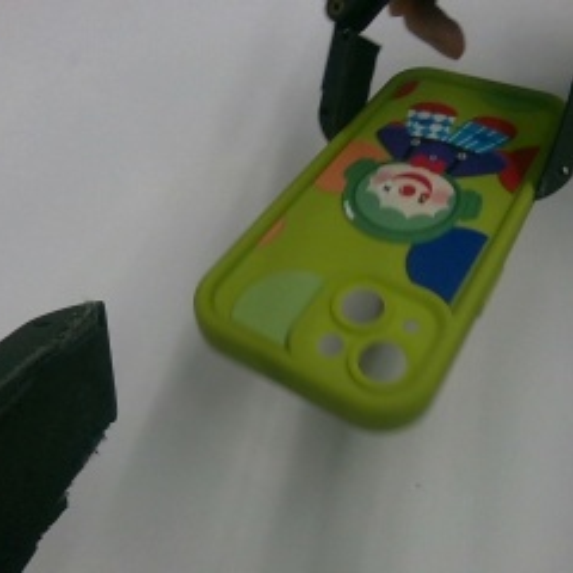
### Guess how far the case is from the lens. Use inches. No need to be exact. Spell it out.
seven inches

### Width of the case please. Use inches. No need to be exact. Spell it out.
three inches

